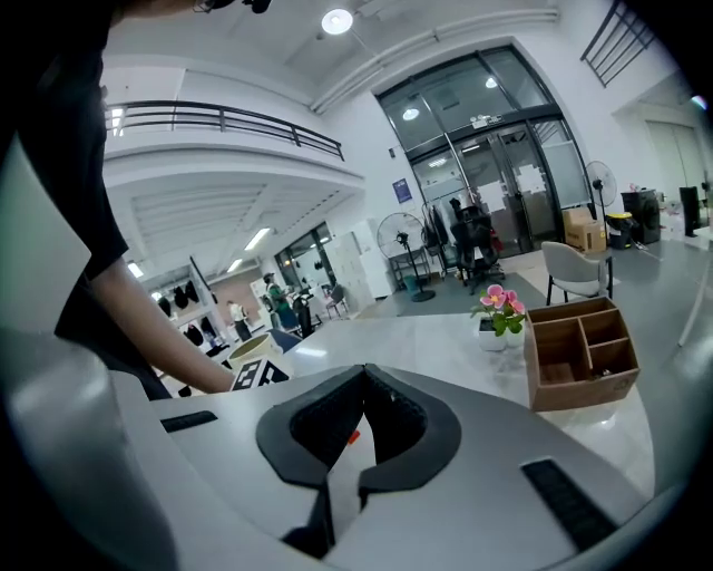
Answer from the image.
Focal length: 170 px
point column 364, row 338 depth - 0.68 meters.
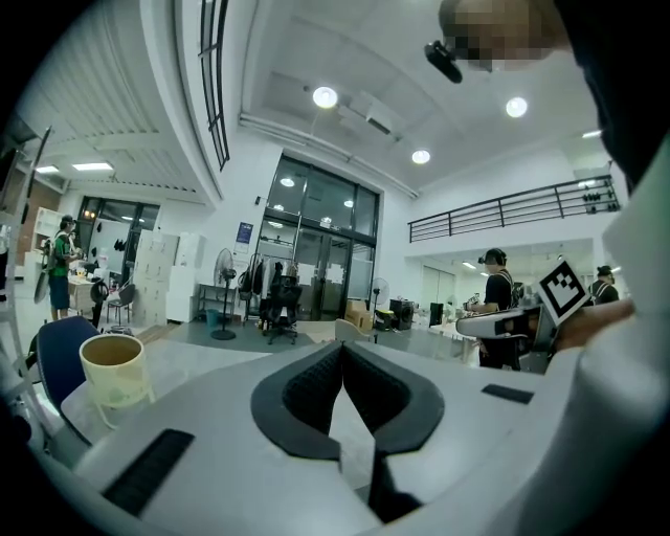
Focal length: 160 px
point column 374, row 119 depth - 2.69 meters.
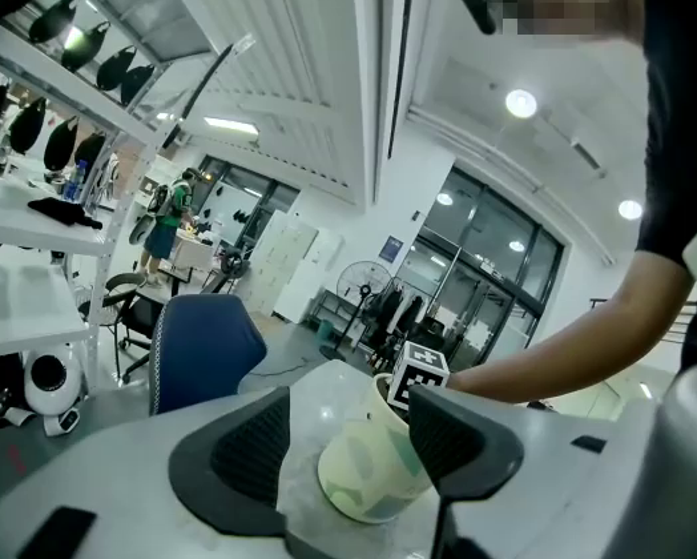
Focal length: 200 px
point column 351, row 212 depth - 3.75 meters.
